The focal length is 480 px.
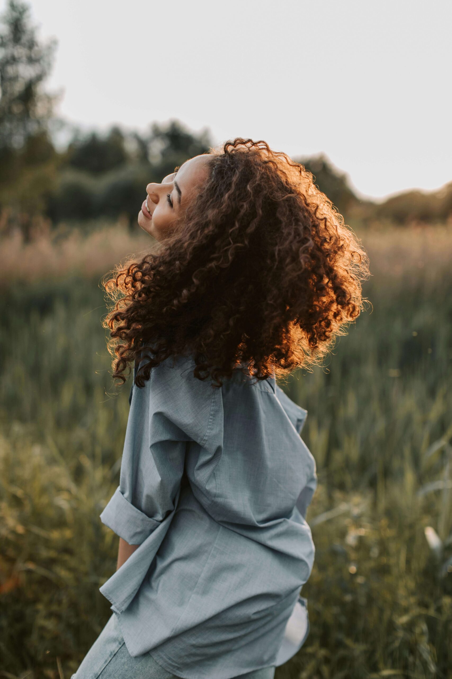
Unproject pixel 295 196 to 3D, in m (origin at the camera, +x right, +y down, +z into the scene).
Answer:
(0.14, -0.30, 1.00)

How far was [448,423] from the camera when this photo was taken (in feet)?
9.55

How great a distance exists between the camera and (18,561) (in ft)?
6.54

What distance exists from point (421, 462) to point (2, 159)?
10052mm

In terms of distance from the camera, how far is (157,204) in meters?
1.09

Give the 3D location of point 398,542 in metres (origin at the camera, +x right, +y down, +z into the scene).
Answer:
(0.73, 0.86, 2.02)

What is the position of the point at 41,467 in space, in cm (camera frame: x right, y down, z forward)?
(-100, 69, 257)

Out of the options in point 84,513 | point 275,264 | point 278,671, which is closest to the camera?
point 275,264

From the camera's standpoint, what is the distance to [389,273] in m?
5.12

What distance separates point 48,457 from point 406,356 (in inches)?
110

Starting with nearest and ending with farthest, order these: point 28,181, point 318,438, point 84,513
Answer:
point 84,513, point 318,438, point 28,181

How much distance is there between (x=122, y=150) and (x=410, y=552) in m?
30.9

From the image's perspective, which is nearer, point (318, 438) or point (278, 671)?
point (278, 671)

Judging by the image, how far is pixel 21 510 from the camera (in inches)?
88.9

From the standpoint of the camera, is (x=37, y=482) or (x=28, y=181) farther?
(x=28, y=181)

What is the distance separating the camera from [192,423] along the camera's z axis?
93cm

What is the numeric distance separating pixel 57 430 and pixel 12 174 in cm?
840

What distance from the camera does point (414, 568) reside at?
1869 mm

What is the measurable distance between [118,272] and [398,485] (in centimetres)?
201

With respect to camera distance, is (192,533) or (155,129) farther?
(155,129)

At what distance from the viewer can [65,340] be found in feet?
14.4

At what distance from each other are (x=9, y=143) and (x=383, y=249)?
7.92 meters

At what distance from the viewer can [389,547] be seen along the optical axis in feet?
6.51
